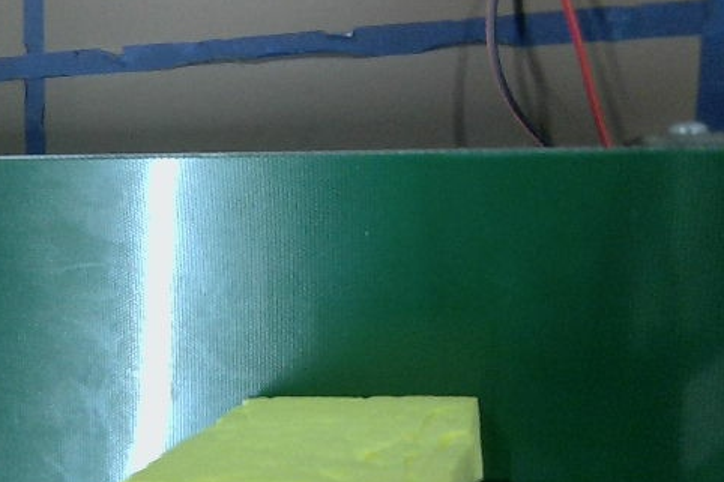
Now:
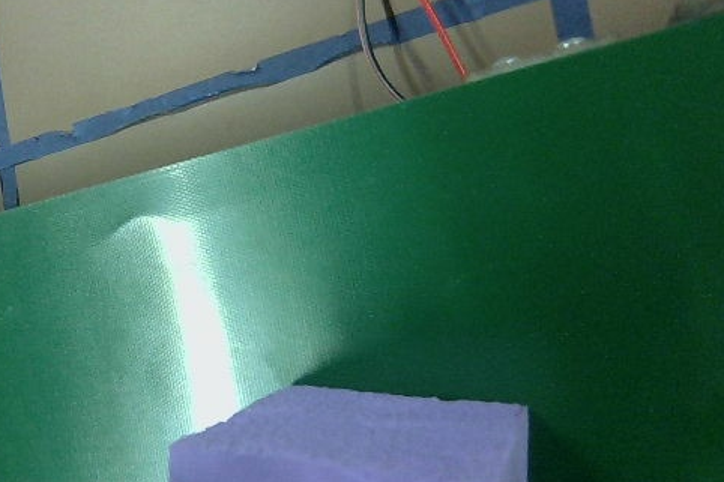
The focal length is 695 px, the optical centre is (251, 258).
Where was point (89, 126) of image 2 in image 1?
[142, 55]
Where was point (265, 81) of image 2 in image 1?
[358, 52]
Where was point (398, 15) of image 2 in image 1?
[528, 15]
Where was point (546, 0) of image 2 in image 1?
[695, 39]
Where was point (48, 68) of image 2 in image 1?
out of view
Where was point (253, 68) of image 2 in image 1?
[348, 33]
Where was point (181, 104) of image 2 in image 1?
[256, 55]
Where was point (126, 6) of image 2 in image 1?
out of view
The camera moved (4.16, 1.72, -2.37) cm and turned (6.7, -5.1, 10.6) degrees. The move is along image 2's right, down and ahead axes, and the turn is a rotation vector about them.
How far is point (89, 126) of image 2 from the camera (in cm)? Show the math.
Match in image 1: (142, 55)
Lens distortion: small
With the camera's turn undone = (142, 55) rotated by (-6.7, 5.1, -10.6) degrees = (180, 159)
Parallax in x = 180 - 89 = 91 px
Pixels from centre = 180 - 251 = -71 px
Depth = (focal length × move right - pixels from centre × move ahead) / parallax = (695 × 4.16 - (-71) × (-2.37)) / 91 = (2891.2 - 168.27) / 91 = 2722.93 / 91 = 29.9 cm
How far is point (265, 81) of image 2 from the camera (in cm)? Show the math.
Match in image 1: (358, 52)
Lens distortion: small
With the camera's turn undone = (358, 52) rotated by (-6.7, 5.1, -10.6) degrees = (386, 114)
Parallax in x = 386 - 265 = 121 px
Pixels from centre = 386 - 251 = 135 px
Depth = (focal length × move right - pixels from centre × move ahead) / parallax = (695 × 4.16 - 135 × (-2.37)) / 121 = (2891.2 - (-319.95)) / 121 = 3211.15 / 121 = 26.5 cm
